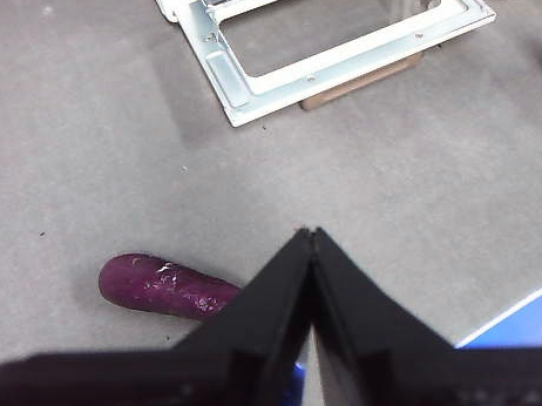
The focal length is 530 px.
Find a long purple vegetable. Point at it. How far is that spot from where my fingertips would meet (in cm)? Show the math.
Where the fingertips would meet: pixel (314, 266), depth ≈ 12.3 cm
Long purple vegetable: pixel (160, 285), depth ≈ 40.4 cm
Ahead = object depth - fingertip depth = 40.4 - 12.3 = 28.1 cm
Right of the fingertips ≈ -11.4 cm
Down from the fingertips ≈ 8.2 cm
Distance = √(ahead² + right² + down²) = √(28.1² + (-11.4)² + 8.2²) = 31.4 cm
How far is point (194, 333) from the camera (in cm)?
8.4
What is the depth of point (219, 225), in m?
0.475
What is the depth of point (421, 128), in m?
0.530
